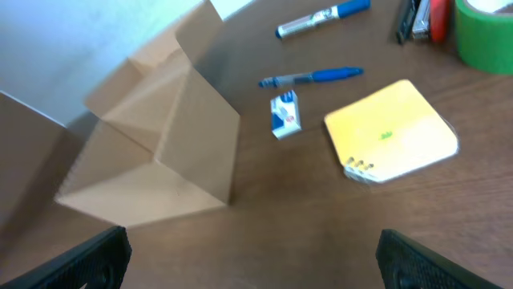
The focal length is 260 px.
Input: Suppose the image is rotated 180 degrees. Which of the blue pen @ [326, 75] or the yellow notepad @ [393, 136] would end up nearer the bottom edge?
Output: the blue pen
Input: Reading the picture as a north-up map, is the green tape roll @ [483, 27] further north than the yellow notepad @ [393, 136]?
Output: yes
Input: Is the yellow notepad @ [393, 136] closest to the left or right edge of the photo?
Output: right
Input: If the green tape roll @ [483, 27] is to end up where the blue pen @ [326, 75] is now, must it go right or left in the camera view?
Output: left
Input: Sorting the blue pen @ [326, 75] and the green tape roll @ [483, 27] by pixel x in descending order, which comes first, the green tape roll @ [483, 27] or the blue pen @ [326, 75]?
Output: the green tape roll
